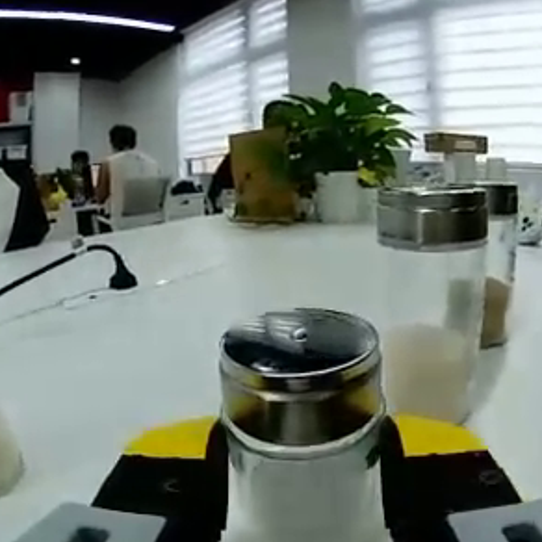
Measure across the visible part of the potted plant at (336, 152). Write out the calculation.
Real size ≈ 30.0 cm
Edges: (292, 169), (403, 128)
Size in the image = √((403 − 292)² + (169 − 128)²) = 118 px
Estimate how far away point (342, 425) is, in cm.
8.9
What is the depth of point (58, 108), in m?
4.05
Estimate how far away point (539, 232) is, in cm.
60.8
